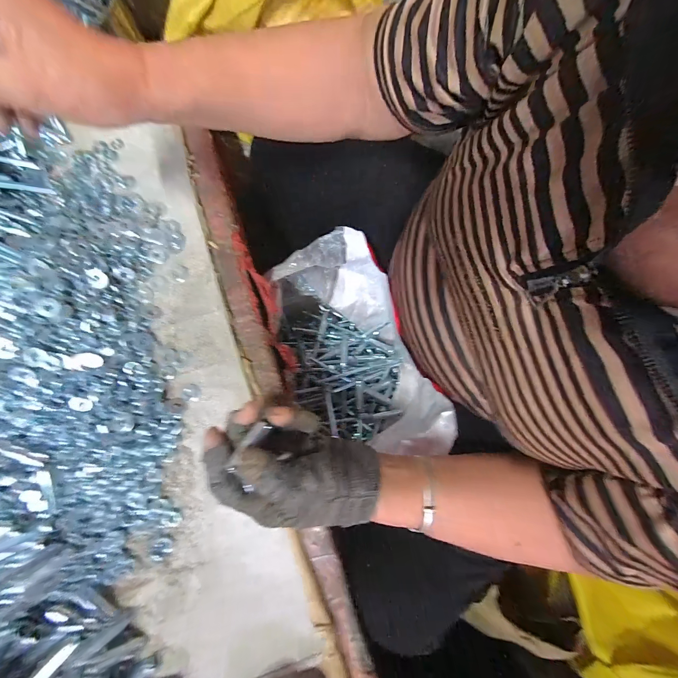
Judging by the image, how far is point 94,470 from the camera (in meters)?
0.290

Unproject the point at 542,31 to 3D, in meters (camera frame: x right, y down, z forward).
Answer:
(0.109, -0.165, 0.164)

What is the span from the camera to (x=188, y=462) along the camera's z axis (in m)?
0.316

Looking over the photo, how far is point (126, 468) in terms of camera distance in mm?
295

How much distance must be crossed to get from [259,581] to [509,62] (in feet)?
1.465

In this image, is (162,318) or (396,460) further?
(162,318)

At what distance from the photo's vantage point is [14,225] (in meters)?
0.330

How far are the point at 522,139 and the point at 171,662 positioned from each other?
0.502 metres

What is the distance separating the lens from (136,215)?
0.363 meters

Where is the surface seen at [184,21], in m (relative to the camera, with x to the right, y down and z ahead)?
(-0.184, -0.376, 0.364)

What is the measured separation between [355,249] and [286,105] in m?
0.188

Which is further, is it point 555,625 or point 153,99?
point 555,625

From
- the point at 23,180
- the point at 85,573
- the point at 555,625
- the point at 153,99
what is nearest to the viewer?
the point at 153,99

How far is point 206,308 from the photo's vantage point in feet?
1.137

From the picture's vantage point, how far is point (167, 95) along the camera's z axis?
0.220 meters

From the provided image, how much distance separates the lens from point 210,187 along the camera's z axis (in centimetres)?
38.1

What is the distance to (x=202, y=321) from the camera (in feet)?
1.127

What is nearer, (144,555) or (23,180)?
(144,555)

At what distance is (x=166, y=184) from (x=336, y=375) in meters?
0.333

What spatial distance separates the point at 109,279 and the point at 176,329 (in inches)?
3.43

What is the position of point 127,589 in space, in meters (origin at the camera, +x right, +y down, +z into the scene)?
(-0.196, 0.232, 0.285)

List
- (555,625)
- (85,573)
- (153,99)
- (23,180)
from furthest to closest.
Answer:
(555,625), (23,180), (85,573), (153,99)

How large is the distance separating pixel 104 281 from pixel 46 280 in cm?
4.8
